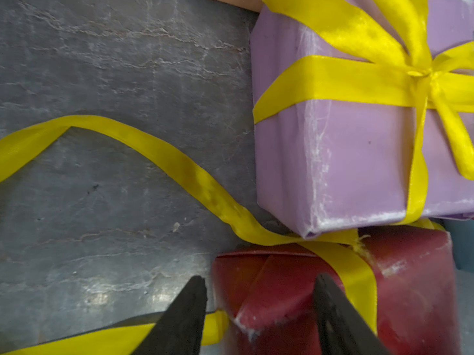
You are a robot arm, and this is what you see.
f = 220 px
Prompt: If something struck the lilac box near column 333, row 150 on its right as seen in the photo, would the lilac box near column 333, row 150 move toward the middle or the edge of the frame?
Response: The middle.

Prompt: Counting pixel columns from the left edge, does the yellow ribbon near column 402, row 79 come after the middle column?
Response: Yes.

